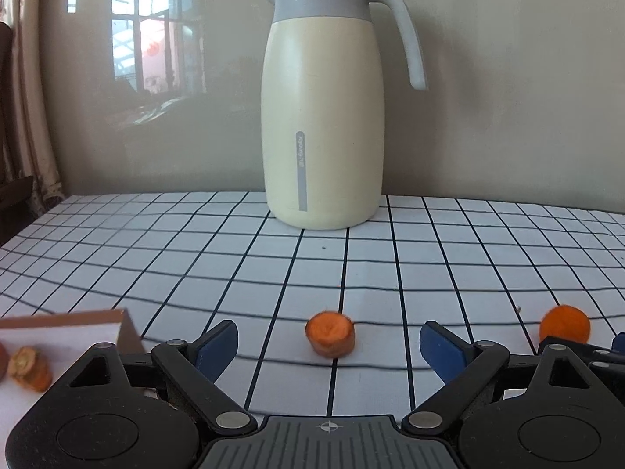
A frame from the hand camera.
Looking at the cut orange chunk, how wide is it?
3.0 cm
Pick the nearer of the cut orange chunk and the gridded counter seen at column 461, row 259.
the cut orange chunk
